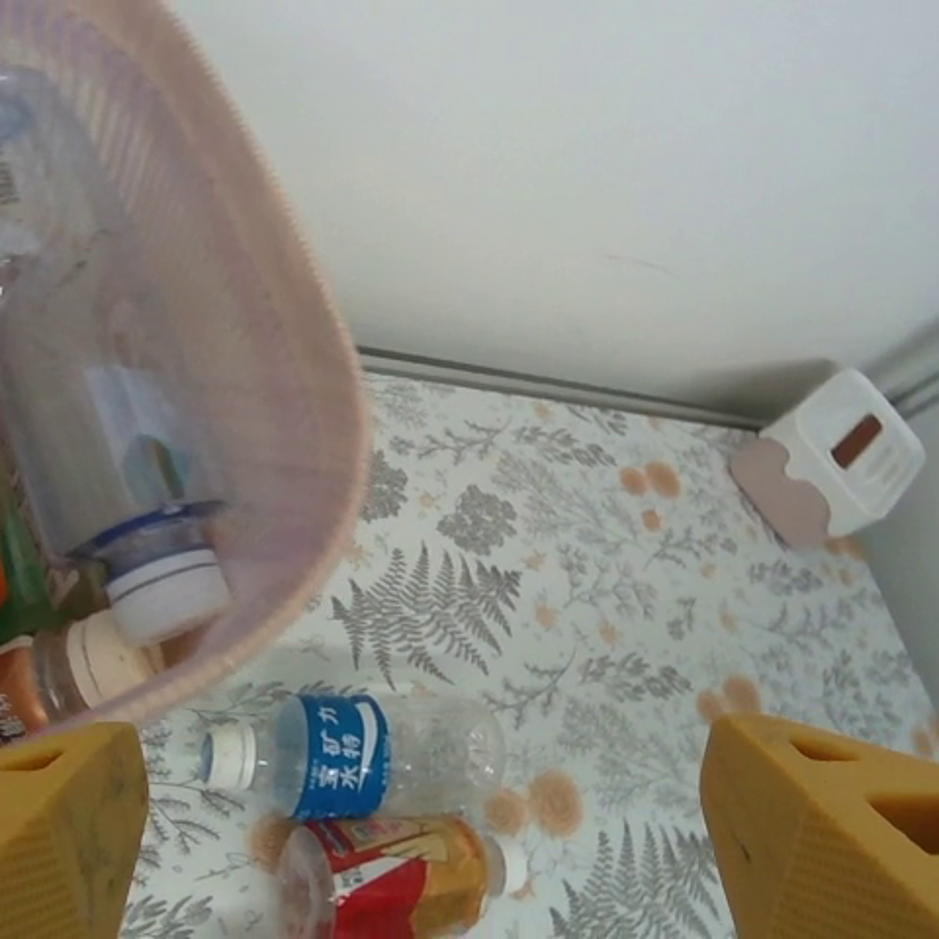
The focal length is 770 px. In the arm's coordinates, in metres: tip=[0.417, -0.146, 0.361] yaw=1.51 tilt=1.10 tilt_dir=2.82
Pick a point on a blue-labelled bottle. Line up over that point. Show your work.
Blue-labelled bottle: pixel (362, 754)
Spot straight below the gripper: (87, 927)
Error right in the picture ~ 0.112 m
Error up in the picture ~ 0.077 m
Picture right, in the arm's axes = (cos(yaw), sin(yaw)) = (cos(1.51), sin(1.51)) = (0.061, 0.998)
Picture up, in the arm's axes = (-sin(yaw), cos(yaw)) = (-0.998, 0.061)
Move = error right * picture right + error up * picture up = 0.112 * (0.061, 0.998) + 0.077 * (-0.998, 0.061) = (-0.070, 0.116) m
New position = tip + move = (0.417, -0.146) + (-0.070, 0.116) = (0.347, -0.030) m
Distance to move = sqrt((-0.070)**2 + 0.116**2) = 0.135 m
Lined up already (within 0.02 m)? 0.135 >= 0.02, so no
